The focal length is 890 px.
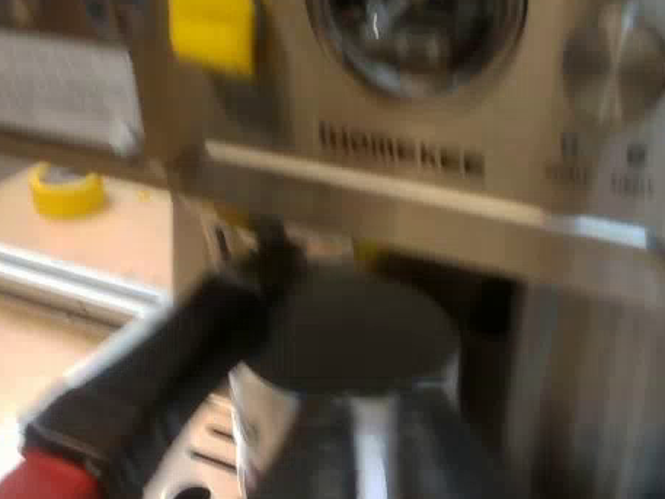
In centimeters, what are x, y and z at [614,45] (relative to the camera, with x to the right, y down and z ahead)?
(5.5, -4.0, 17.3)

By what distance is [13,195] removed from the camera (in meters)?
0.740

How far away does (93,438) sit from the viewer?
196 mm

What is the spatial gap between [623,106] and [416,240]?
60mm

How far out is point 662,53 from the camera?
0.170 meters

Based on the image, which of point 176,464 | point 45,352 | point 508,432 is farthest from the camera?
point 45,352

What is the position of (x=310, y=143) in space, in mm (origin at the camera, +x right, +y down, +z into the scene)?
(-5, -26, 215)

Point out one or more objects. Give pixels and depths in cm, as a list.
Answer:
- table [8, 332]: 57.2 cm

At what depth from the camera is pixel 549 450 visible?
0.323 m

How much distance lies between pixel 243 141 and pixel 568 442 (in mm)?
173

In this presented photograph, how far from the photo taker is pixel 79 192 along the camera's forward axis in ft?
2.341

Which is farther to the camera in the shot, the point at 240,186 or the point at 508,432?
the point at 508,432

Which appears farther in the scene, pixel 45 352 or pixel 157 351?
pixel 45 352

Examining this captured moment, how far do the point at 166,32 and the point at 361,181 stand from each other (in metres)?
0.059

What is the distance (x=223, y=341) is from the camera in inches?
9.30

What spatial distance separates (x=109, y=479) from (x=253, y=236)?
0.087 metres

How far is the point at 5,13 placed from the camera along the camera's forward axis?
9.20 inches

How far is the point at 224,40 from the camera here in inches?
8.06
